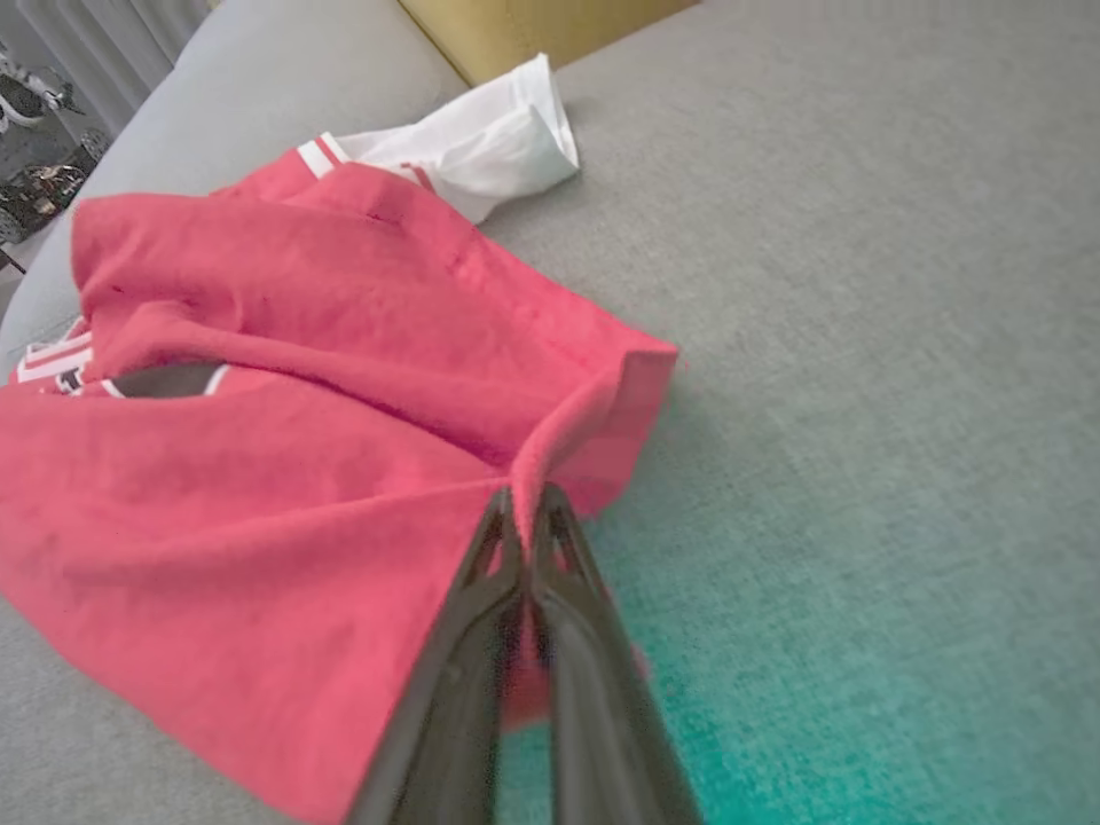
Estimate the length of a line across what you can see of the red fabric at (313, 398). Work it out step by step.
Physical size ~ 16.4 cm
Endpoints: (101, 682), (453, 211)
Size in pixels = sqrt((453 - 101)**2 + (682 - 211)**2) = 588 px
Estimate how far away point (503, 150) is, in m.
0.205
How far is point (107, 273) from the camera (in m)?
0.190
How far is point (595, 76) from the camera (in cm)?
29.3
